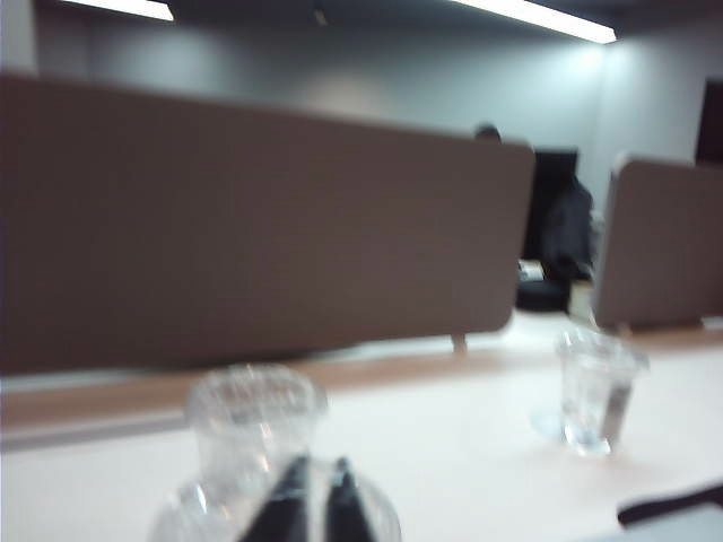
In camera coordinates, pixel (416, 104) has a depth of 310.9 cm.
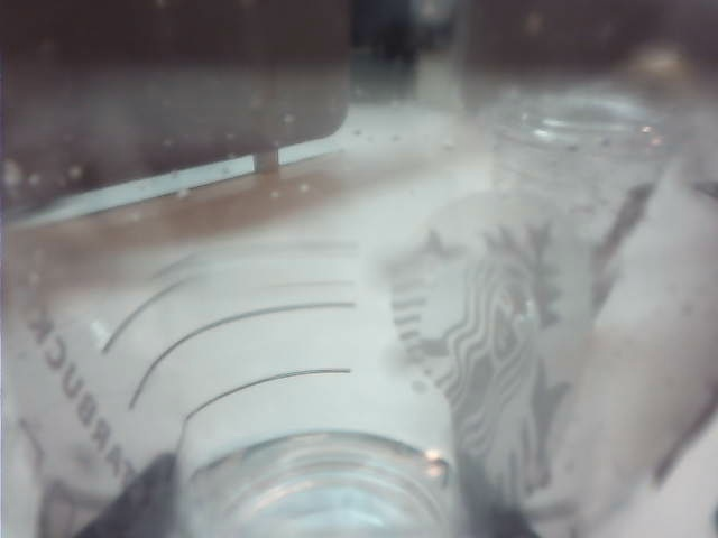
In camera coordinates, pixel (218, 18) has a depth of 39.7 cm.
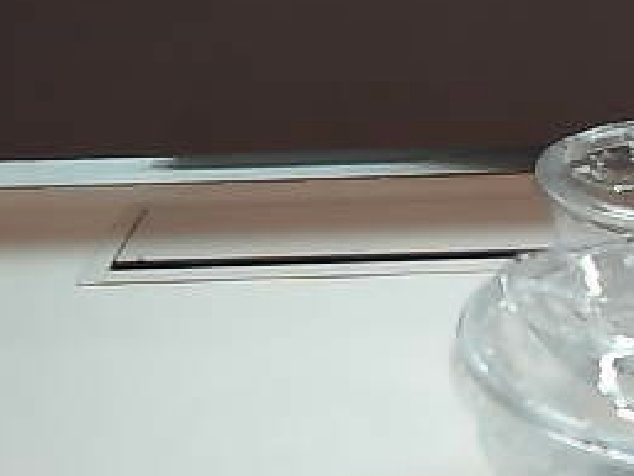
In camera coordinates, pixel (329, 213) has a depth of 68.1 cm.
